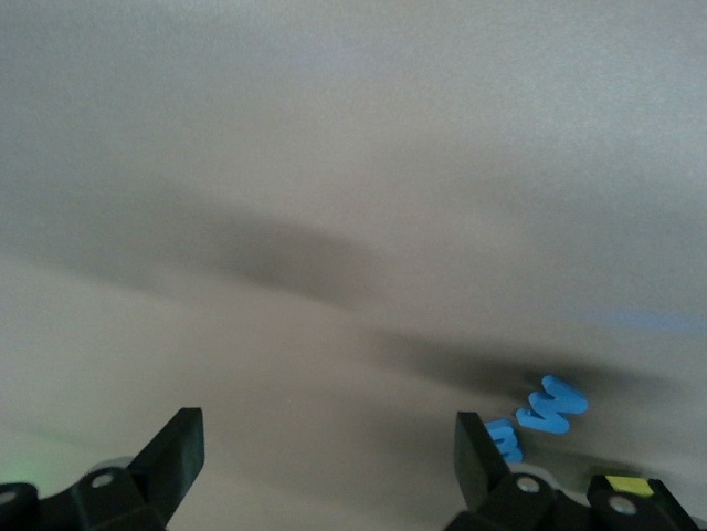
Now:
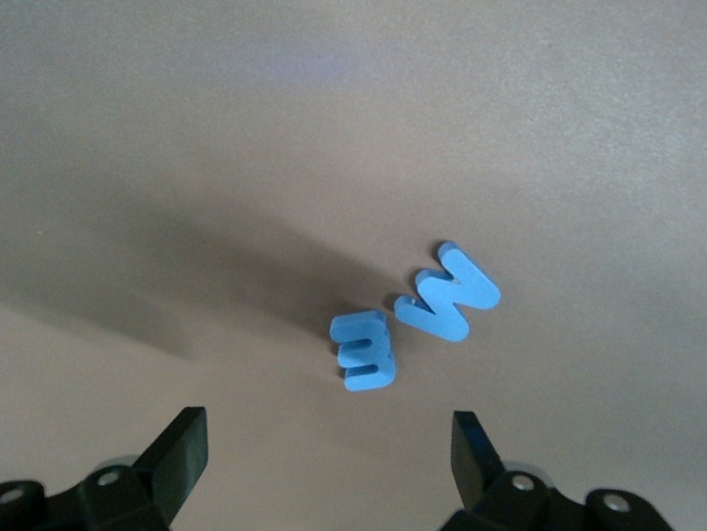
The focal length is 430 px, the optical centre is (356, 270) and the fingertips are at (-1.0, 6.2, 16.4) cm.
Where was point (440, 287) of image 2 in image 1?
[545, 403]
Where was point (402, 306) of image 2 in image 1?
[522, 417]
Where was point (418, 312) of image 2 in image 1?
[533, 419]
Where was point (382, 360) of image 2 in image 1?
[514, 450]
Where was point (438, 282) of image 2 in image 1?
[543, 401]
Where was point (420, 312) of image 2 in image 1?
[535, 419]
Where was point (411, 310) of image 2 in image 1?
[528, 418]
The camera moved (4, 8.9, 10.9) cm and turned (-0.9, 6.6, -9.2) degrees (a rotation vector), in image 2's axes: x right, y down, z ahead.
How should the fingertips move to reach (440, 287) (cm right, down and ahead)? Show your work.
Match in image 1: (545, 403)
Lens distortion: small
Without the rotation = (545, 403) rotated by (0.9, -6.6, 9.2) degrees = (466, 414)
Disparity in y = 414 - 287 = 127 px
Pixels from centre = 414 - 270 = 144 px
Depth = (focal length · move down - pixels from centre · move ahead) / disparity = (430 · 8.9 - 144 · 10.9) / 127 = (3827 - 1569.6) / 127 = 2257.4 / 127 = 17.8 cm
Right of the camera = (x - centre x) · depth / focal length = (440 - 356) · 17.8 / 430 = 3.5 cm
Down from the camera = (y - centre y) · depth / focal length = (287 - 270) · 17.8 / 430 = 0.7 cm
From the fingertips = (right, down, depth) - fingertips = (3.5, 0.7, 17.8) - (-1.0, 6.2, 16.4) = (4.5, -5.5, 1.4) cm
Would the fingertips close on that exact spot? no
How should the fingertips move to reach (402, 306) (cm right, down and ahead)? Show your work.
Match in image 1: (522, 417)
Lens distortion: small
Without the rotation = (522, 417) rotated by (0.9, -6.6, 9.2) degrees = (443, 425)
Disparity in y = 425 - 306 = 119 px
Pixels from centre = 425 - 270 = 155 px
Depth = (focal length · move down - pixels from centre · move ahead) / disparity = (430 · 8.9 - 155 · 10.9) / 119 = (3827 - 1689.5) / 119 = 2137.5 / 119 = 18.0 cm
Right of the camera = (x - centre x) · depth / focal length = (402 - 356) · 18.0 / 430 = 1.9 cm
Down from the camera = (y - centre y) · depth / focal length = (306 - 270) · 18.0 / 430 = 1.5 cm
From the fingertips = (right, down, depth) - fingertips = (1.9, 1.5, 18.0) - (-1.0, 6.2, 16.4) = (2.9, -4.7, 1.6) cm
Would the fingertips close on that exact spot? no
